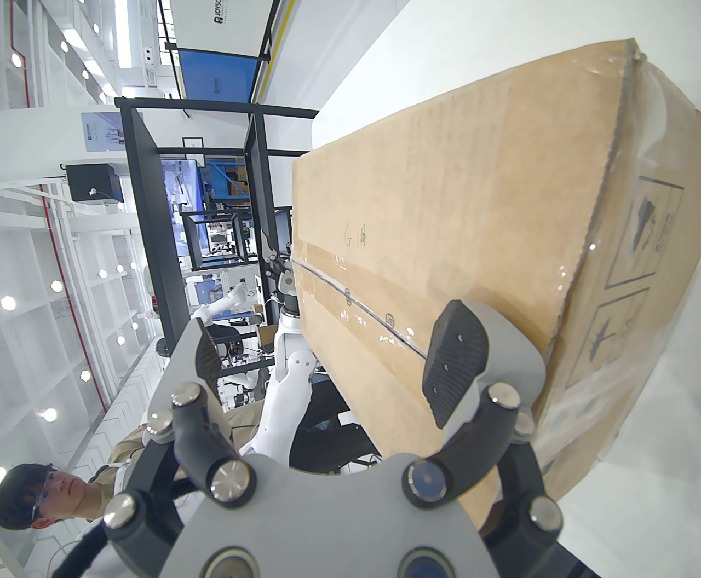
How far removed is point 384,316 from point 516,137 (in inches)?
4.40

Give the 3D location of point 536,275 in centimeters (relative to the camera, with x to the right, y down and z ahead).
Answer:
(6.0, -0.4, 7.9)

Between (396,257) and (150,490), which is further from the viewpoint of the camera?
(396,257)

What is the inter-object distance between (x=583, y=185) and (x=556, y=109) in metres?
0.022

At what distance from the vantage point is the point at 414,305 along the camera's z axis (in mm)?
136

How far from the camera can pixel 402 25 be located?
32.5 centimetres

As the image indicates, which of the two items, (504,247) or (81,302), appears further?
(81,302)

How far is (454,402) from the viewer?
8.2cm

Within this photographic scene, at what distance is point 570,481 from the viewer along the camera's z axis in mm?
161

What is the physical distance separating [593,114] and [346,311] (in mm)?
179

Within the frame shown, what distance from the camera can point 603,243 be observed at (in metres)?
0.068

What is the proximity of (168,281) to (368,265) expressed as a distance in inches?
31.25

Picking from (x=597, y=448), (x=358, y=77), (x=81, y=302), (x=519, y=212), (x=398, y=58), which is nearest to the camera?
(x=519, y=212)

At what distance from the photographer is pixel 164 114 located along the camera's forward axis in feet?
9.442

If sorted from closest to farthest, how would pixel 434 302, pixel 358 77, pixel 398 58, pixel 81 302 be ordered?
pixel 434 302
pixel 398 58
pixel 358 77
pixel 81 302

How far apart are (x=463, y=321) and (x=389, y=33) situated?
45.9cm

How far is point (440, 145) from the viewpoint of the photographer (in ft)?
0.342

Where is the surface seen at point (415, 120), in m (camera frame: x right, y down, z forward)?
(0.033, -0.075, 0.115)

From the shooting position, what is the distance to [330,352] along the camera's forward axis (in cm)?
27.3

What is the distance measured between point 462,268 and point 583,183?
4.7cm

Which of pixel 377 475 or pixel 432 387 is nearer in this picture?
pixel 377 475

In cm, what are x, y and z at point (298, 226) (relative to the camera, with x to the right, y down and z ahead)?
(-4.9, -6.8, 29.7)

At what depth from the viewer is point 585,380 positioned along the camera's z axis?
0.315ft
